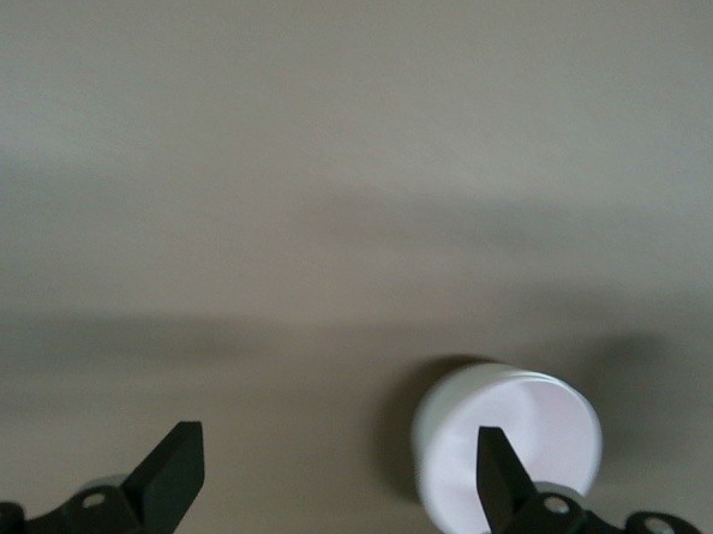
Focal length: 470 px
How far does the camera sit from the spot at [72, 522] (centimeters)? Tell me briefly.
The estimated depth of the spot at [72, 522] from the camera is 10 cm.
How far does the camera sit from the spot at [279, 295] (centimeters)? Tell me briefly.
The estimated depth of the spot at [279, 295] from the camera is 28 cm.
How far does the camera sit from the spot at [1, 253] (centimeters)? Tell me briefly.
The estimated depth of the spot at [1, 253] from the camera is 25 cm.
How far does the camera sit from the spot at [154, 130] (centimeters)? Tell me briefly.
The estimated depth of the spot at [154, 130] from the camera is 25 cm.
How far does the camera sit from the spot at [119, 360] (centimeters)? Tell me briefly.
The estimated depth of the spot at [119, 360] from the camera is 27 cm.
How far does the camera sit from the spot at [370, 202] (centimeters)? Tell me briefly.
The estimated depth of the spot at [370, 202] from the camera is 28 cm.
